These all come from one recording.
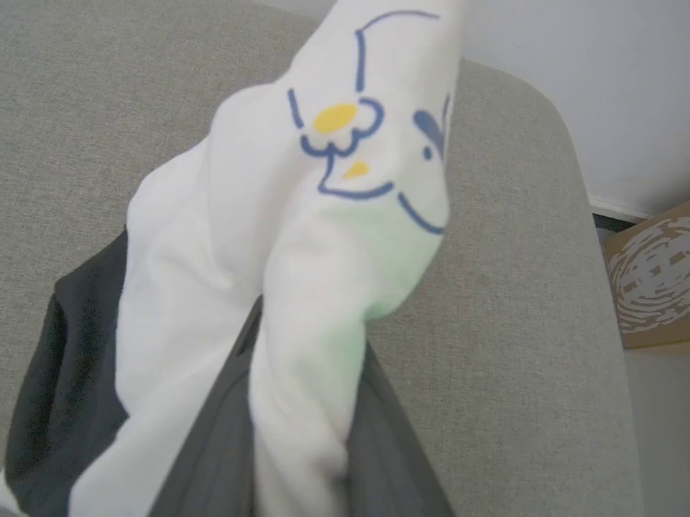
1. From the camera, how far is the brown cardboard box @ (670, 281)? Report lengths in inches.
26.0 inches
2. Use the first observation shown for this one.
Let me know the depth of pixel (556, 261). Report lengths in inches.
11.4 inches
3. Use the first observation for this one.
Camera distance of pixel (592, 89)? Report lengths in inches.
21.0 inches
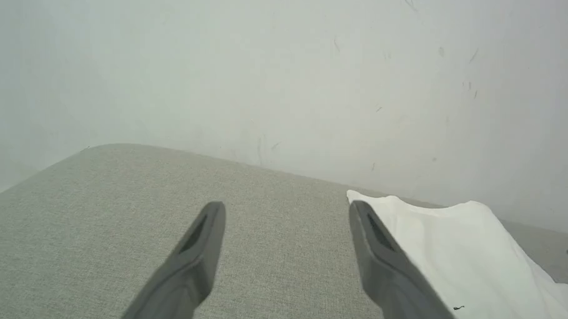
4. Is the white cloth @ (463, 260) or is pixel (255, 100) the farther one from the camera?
pixel (255, 100)
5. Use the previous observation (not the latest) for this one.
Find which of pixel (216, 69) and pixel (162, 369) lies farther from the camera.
pixel (216, 69)
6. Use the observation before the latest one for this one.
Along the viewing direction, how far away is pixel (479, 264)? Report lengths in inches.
10.3 inches
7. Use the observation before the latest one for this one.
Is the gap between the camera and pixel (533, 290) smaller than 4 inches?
no
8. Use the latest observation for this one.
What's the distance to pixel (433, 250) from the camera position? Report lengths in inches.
15.0 inches
